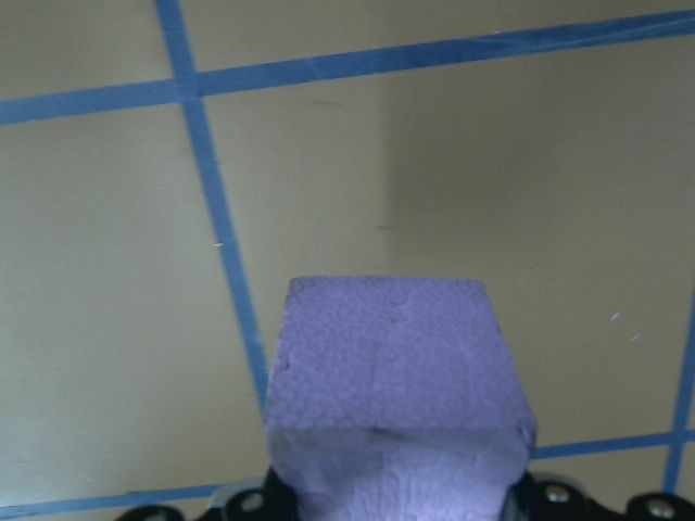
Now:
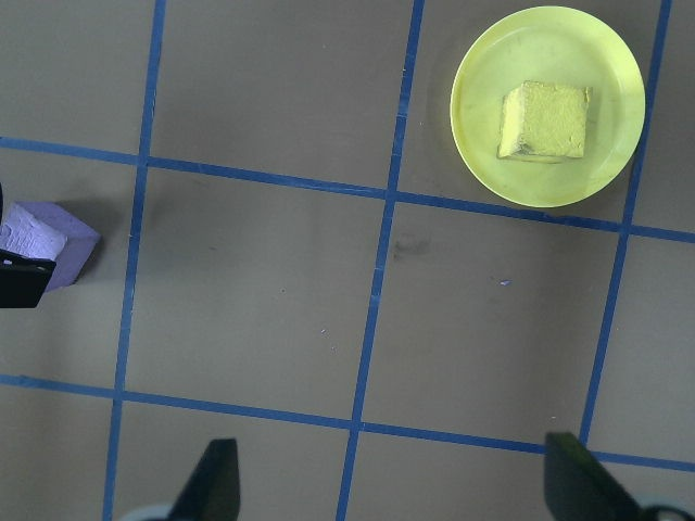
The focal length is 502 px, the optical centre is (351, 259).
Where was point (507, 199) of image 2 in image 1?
out of view
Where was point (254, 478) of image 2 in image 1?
out of view
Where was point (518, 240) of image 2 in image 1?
out of view
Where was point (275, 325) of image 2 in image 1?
[524, 328]
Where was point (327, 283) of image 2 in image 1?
[619, 234]
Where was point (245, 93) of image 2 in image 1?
out of view
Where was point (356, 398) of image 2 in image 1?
[677, 404]
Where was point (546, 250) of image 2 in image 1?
out of view
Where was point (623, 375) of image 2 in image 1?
out of view
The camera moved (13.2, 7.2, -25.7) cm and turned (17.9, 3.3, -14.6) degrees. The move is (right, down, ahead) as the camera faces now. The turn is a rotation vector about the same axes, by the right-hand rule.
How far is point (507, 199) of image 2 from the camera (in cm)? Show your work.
Match in image 1: out of view, so can't triangulate
Depth by eye: about 47.2 cm
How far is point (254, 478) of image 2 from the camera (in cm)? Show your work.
Match in image 1: out of view, so can't triangulate
Depth by eye: about 52.2 cm
